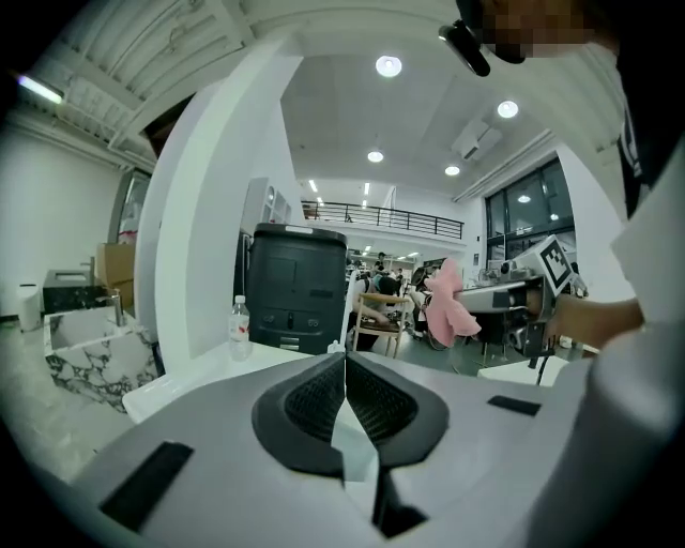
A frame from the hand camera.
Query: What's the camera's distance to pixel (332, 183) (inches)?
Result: Looks like 247.1 inches.
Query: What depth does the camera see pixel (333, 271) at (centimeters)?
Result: Around 88.8 centimeters.
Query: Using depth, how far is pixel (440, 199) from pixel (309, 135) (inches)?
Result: They're about 257.7 inches apart.
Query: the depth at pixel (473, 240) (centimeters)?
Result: The depth is 623.8 centimeters.
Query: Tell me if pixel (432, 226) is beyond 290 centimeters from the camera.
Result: Yes
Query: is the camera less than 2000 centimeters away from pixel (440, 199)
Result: Yes
